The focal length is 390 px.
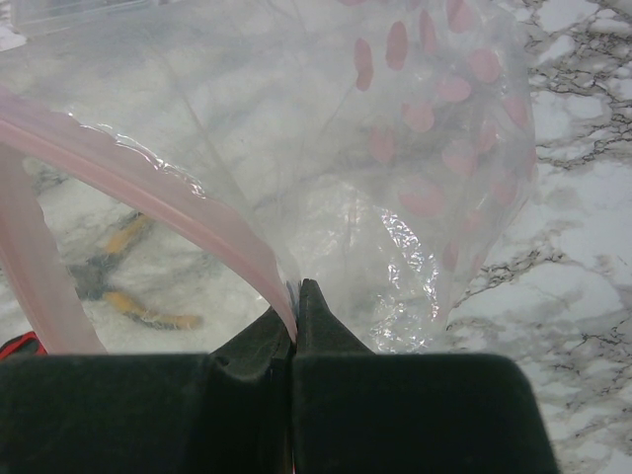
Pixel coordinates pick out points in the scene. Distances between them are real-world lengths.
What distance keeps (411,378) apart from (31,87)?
1.616 feet

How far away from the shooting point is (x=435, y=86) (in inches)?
14.16

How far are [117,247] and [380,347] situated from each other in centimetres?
24.7

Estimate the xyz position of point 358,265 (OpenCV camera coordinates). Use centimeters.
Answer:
(3.4, 2.2, 33.0)

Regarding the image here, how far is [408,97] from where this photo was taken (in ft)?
1.179

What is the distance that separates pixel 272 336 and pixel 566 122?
370 millimetres

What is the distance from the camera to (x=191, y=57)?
1.255ft

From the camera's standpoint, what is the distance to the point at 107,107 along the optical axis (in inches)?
14.73

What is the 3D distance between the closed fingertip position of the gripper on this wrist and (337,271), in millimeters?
182

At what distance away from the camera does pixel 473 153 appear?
1.128 feet

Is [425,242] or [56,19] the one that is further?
[56,19]

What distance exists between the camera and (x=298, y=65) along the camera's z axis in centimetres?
37.4

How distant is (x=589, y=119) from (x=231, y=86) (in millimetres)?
332

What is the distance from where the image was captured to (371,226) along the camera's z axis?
13.24 inches

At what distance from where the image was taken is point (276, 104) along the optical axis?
1.204 feet

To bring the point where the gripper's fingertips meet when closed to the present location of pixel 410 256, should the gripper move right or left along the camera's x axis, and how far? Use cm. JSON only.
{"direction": "right", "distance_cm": 8.4}

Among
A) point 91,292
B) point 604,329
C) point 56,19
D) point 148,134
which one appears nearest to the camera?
point 604,329

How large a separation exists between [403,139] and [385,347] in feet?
0.601

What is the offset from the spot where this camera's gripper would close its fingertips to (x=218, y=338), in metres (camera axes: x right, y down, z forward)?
(-0.078, 0.063, 0.175)

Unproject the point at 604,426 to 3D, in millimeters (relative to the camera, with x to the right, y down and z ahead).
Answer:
(219, 143, 293)

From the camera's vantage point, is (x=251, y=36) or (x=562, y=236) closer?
(x=562, y=236)

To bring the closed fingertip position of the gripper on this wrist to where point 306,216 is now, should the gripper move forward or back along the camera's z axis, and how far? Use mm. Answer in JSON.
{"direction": "forward", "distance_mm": 193}

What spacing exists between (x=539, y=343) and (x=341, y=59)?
307 millimetres

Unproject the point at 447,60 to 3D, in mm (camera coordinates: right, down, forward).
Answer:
(122, -169, 364)

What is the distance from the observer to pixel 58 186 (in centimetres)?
36.2

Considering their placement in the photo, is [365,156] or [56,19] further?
[56,19]

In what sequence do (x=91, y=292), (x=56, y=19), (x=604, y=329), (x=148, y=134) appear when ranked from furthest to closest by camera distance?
(x=56, y=19), (x=148, y=134), (x=91, y=292), (x=604, y=329)
